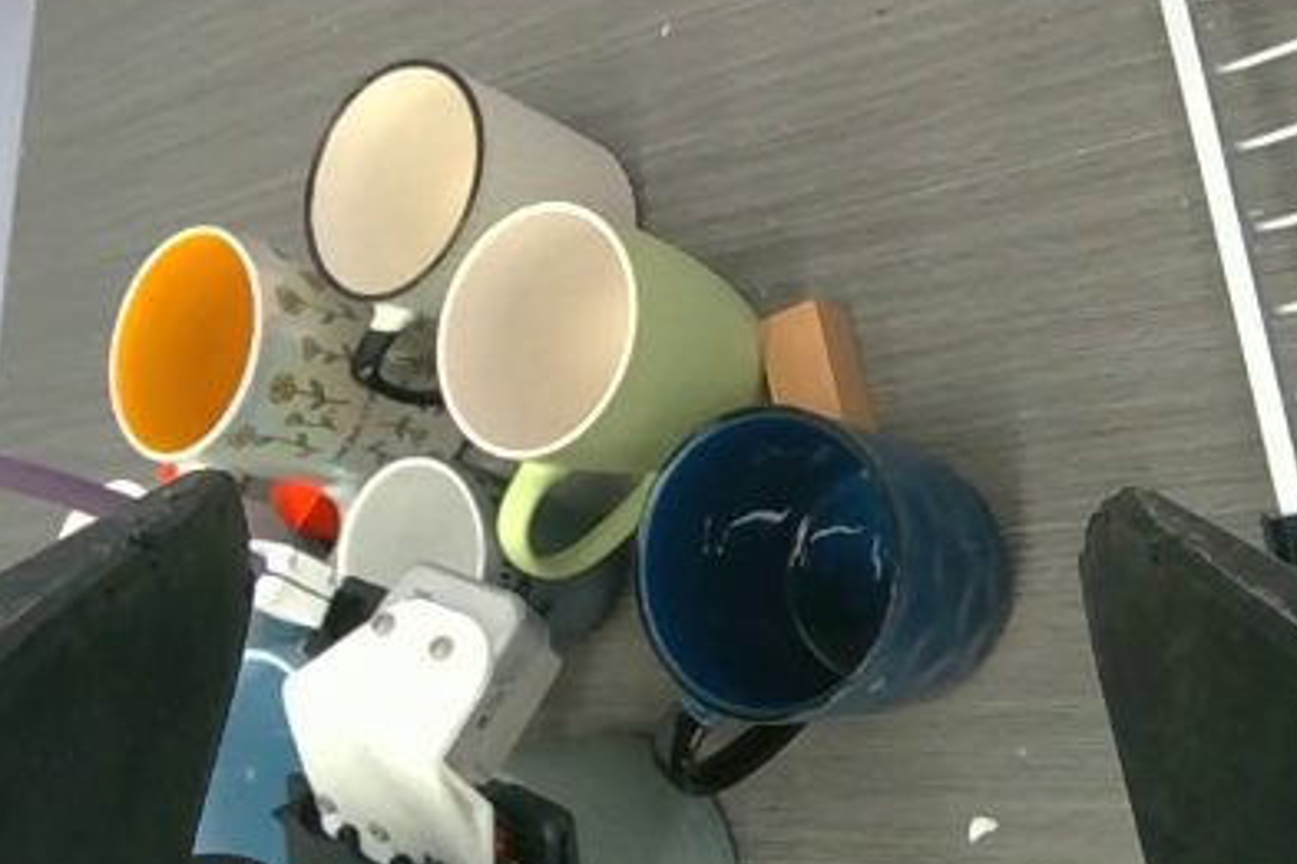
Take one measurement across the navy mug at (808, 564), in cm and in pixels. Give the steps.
True size ≈ 10.4 cm
Opposite edges: (648, 638), (970, 490)
Apparent size = √((970 − 648)² + (638 − 490)²) = 354 px
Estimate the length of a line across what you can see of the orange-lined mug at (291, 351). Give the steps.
True size ≈ 7.7 cm
Opposite edges: (272, 475), (304, 269)
Apparent size = √((304 − 272)² + (475 − 269)²) = 208 px
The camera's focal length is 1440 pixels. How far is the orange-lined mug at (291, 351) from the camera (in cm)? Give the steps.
Distance = focal length × true size ÷ apparent size = 1440 × 7.7 ÷ 208 = 53.3 cm
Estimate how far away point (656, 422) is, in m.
0.45
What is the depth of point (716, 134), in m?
0.55
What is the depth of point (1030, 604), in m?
0.44
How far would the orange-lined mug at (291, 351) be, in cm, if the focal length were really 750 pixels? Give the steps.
Distance = focal length × true size ÷ apparent size = 750 × 7.7 ÷ 208 = 27.8 cm
